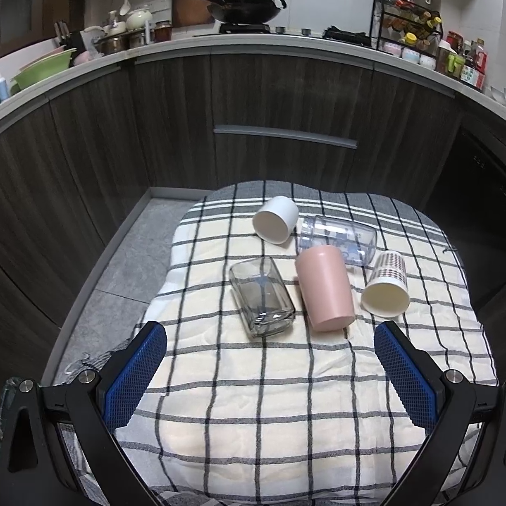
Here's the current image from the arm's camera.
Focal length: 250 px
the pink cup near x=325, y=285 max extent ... 4.7 inches.
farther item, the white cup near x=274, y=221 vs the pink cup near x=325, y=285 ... The white cup.
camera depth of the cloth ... 10.3 inches.
